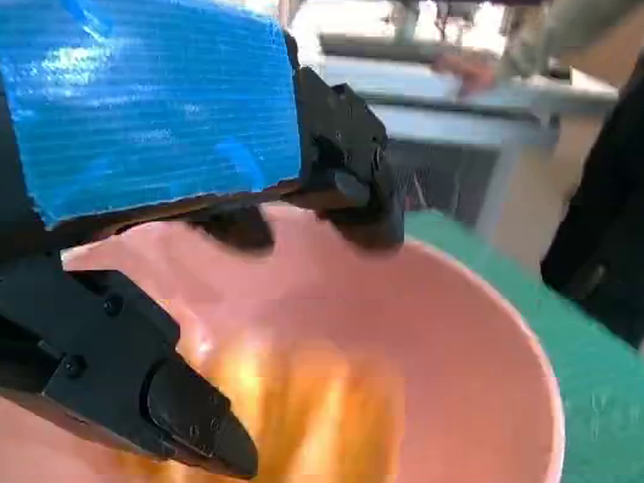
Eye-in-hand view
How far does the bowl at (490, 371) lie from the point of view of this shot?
7.6 inches

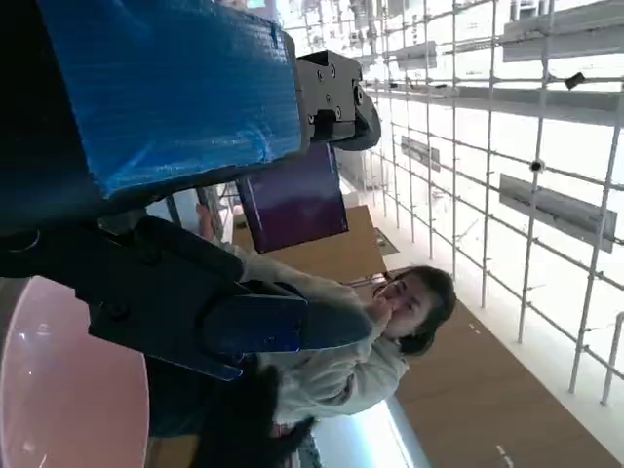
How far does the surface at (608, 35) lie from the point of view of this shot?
86.3 inches

